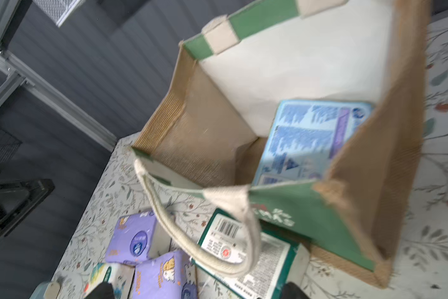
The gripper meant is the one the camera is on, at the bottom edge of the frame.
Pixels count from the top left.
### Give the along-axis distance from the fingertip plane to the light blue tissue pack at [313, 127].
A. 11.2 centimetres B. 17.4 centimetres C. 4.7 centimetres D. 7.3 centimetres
B

